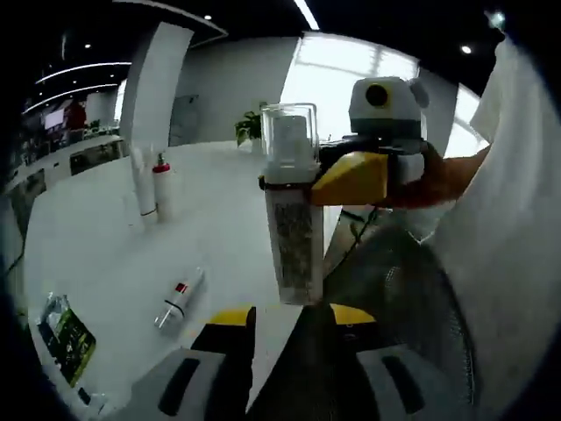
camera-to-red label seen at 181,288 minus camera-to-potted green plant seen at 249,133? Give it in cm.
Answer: -85.8 centimetres.
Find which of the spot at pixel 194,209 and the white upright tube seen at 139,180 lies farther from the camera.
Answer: The spot at pixel 194,209.
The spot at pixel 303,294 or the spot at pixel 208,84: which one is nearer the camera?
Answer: The spot at pixel 303,294.
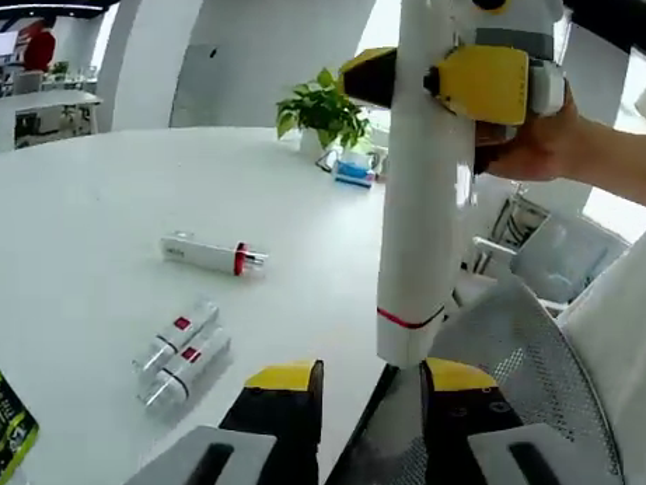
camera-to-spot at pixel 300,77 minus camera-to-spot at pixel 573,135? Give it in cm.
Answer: 235.4 centimetres.
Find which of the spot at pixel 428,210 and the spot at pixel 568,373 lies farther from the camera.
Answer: The spot at pixel 568,373.
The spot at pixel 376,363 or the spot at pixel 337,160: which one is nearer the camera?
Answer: The spot at pixel 376,363.
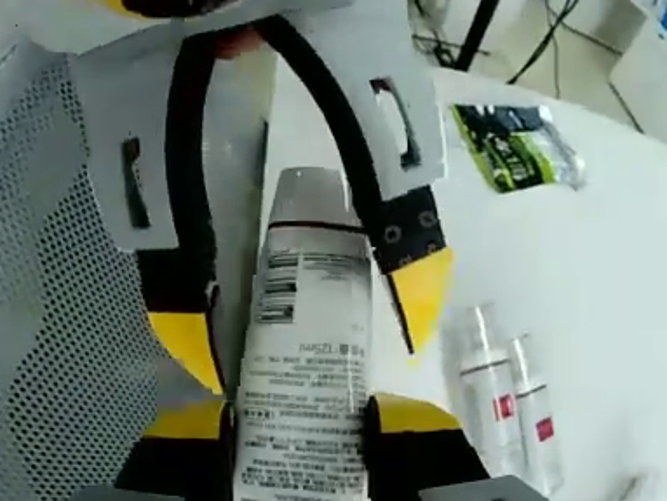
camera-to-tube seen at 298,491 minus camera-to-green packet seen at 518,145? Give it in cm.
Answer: -25.1 centimetres.
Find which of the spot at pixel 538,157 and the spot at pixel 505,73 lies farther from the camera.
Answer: The spot at pixel 505,73.
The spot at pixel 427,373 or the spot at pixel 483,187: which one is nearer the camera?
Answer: The spot at pixel 427,373.
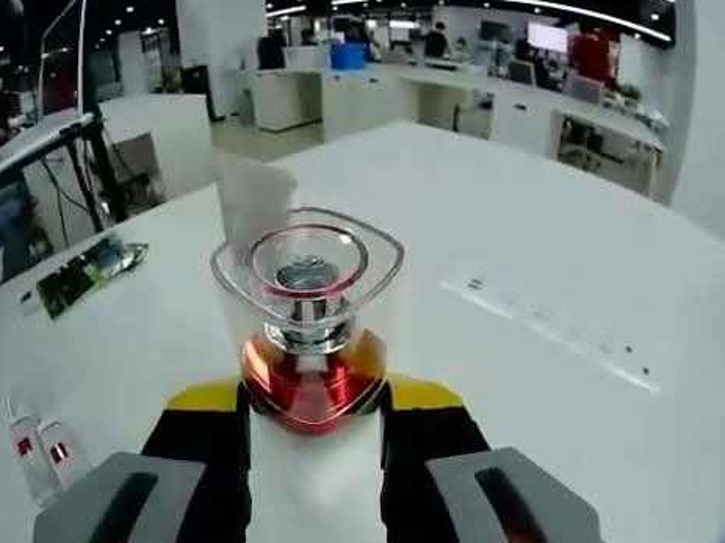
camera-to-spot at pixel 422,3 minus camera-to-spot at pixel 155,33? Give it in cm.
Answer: 87.2 centimetres.
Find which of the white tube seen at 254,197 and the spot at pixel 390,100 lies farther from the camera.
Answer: The spot at pixel 390,100.
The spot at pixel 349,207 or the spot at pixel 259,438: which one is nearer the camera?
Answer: The spot at pixel 259,438.
